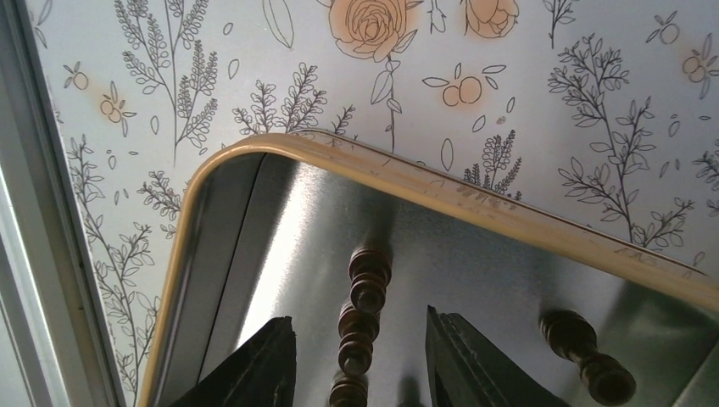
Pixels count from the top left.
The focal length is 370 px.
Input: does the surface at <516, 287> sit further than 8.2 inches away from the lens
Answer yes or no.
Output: No.
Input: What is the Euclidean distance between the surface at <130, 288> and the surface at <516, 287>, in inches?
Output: 6.2
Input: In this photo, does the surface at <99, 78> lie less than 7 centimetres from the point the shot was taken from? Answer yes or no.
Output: No.
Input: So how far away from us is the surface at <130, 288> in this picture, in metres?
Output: 0.152
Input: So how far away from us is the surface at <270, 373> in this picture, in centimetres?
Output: 7.6
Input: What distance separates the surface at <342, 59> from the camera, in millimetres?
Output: 126
